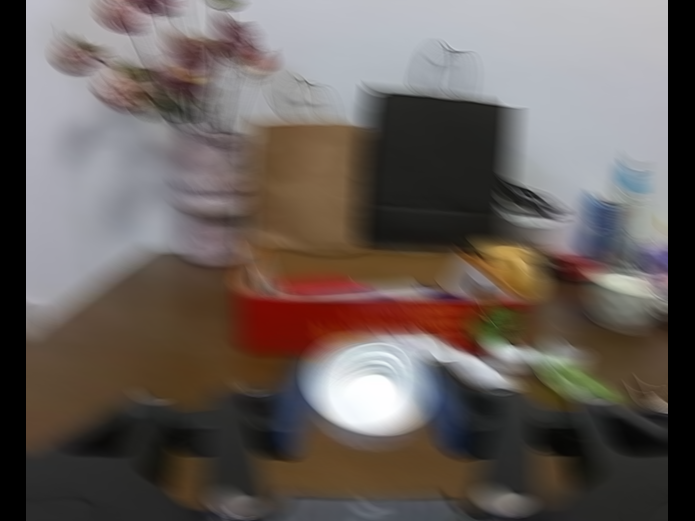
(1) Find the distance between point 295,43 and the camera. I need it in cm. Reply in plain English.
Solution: Around 82.3 centimetres.
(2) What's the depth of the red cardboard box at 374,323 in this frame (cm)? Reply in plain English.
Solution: Maybe 49.1 centimetres.
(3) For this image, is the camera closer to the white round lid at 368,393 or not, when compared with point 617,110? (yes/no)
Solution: yes
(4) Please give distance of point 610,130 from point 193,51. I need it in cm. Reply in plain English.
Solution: Straight line: 84.9 centimetres.
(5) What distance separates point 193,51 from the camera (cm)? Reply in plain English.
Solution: Somewhere near 62.7 centimetres.
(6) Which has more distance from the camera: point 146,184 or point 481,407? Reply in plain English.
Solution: Point 146,184 lies farther out.
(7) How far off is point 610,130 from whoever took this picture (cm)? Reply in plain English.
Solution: 86.2 centimetres from the camera.
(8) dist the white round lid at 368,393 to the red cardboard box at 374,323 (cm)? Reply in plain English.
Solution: Just about 35.2 centimetres.
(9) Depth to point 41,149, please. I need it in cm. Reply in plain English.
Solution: 86.0 centimetres.
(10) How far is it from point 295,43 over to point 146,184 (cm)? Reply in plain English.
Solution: About 41.8 centimetres.
